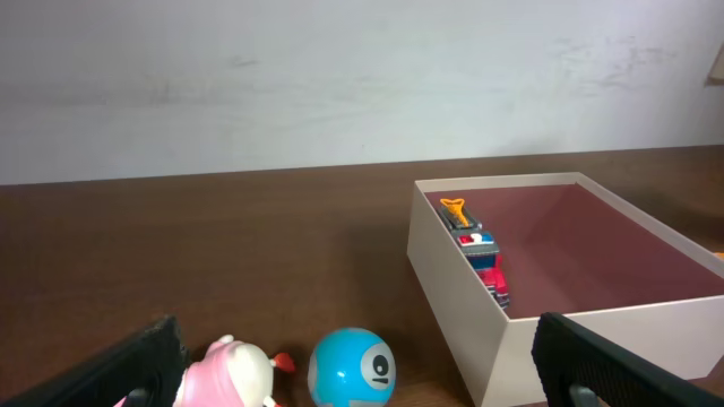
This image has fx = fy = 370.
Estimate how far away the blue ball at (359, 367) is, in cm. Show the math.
Actual size ~ 5.5 cm
Endpoints: (309, 367), (395, 367)
Size in pixels = 395 - 309 = 86 px
Distance = focal length * actual size / size in pixels = 370 * 5.5 / 86 = 23.7 cm
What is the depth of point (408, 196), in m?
0.547
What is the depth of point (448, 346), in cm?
30.5
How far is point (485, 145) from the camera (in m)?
0.680
